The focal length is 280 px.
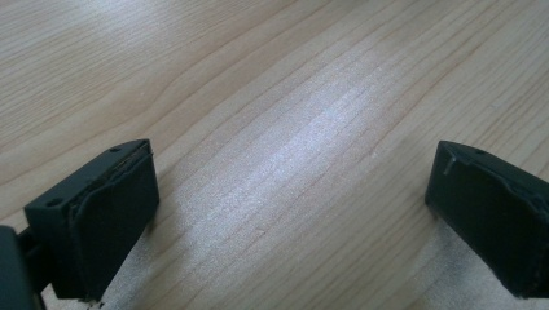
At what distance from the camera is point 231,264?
0.091m

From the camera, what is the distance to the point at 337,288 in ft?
0.290

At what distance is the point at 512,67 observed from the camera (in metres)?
0.124

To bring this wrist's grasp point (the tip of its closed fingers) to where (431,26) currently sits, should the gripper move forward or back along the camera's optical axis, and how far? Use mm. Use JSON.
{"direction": "forward", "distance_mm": 21}

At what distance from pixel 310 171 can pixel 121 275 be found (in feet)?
0.234

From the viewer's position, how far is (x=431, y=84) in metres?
0.119

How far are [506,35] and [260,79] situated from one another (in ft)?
0.387

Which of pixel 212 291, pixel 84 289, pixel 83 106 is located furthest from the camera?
pixel 83 106

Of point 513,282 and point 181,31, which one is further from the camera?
point 181,31

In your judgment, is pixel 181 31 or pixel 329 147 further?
pixel 181 31

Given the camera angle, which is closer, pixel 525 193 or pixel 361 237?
pixel 525 193

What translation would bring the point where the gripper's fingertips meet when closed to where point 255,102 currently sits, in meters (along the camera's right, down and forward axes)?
(-0.018, -0.023, 0.002)

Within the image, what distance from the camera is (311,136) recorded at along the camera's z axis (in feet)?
0.357

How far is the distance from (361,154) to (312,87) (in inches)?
1.37

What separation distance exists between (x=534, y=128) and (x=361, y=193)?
7.8 centimetres

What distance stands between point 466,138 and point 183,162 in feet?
0.360

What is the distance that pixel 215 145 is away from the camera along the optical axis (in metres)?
0.106

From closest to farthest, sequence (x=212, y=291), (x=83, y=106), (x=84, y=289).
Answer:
1. (x=84, y=289)
2. (x=212, y=291)
3. (x=83, y=106)

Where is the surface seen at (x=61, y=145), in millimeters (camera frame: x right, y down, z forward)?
(-80, -4, 105)

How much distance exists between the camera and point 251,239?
94 millimetres

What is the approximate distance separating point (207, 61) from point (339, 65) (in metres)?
0.057

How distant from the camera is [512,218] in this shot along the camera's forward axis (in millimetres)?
62

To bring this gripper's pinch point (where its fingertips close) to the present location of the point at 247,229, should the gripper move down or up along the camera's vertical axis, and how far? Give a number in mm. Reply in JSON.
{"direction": "down", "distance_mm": 23}

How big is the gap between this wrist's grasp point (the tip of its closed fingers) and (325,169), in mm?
12

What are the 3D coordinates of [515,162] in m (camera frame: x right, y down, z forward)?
(0.092, 0.003, 0.106)

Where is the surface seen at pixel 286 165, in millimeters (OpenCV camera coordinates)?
(4, 4, 104)

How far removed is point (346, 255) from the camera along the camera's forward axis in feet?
0.303
